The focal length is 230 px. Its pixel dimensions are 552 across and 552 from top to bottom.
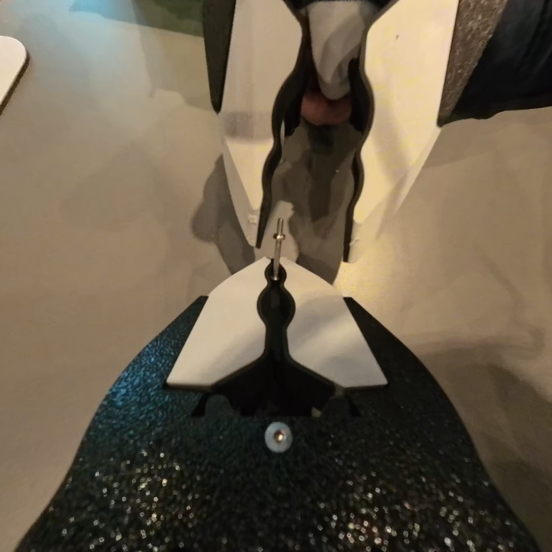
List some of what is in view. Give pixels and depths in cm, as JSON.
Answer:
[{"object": "small nut", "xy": [280, 237], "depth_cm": 11.5}]

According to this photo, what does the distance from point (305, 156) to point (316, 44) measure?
66 mm

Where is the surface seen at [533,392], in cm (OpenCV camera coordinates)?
(13.8, 6.3, 12.4)

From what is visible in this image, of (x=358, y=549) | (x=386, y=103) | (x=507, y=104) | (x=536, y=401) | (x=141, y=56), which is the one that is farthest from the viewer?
(x=141, y=56)

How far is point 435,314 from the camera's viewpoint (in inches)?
5.41

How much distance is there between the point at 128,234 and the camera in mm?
157

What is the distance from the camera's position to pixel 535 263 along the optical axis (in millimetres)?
143

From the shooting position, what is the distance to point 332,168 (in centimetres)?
16.7

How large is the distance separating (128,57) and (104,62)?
21mm

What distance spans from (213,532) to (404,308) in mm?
135

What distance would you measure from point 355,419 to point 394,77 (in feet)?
0.356

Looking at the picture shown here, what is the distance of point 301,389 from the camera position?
0.073m

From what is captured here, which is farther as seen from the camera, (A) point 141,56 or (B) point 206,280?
(A) point 141,56

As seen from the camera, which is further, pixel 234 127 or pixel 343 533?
pixel 234 127

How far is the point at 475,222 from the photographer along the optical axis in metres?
0.152

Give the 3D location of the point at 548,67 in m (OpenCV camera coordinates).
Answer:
(0.175, -0.134, 0.149)

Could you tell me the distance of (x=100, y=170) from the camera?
6.73 inches

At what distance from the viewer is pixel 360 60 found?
0.081m
